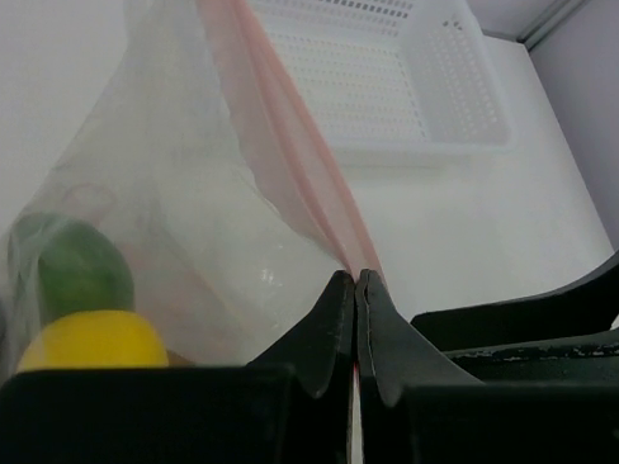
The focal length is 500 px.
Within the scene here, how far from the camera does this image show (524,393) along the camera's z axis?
32mm

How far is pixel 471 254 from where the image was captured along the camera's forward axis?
0.584m

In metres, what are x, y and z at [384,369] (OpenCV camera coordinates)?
(0.012, 0.022, 0.079)

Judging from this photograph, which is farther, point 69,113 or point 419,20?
point 419,20

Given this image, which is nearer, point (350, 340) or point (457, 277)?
point (350, 340)

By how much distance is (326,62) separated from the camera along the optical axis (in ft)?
1.999

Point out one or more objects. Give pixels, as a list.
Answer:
- zip-top bag (182,156)

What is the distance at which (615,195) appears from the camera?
2.424 ft

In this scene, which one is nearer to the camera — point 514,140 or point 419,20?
point 514,140

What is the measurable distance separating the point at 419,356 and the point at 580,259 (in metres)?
0.680

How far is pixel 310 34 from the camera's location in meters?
0.617

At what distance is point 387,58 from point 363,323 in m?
0.618

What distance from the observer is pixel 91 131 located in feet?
1.520

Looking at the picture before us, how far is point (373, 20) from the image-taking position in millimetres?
643

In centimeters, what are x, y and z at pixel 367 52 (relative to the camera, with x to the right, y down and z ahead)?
(7.7, -23.8, 64.7)

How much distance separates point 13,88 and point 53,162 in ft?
0.262

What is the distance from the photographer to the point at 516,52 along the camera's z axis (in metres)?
0.810

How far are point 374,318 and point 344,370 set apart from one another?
25mm
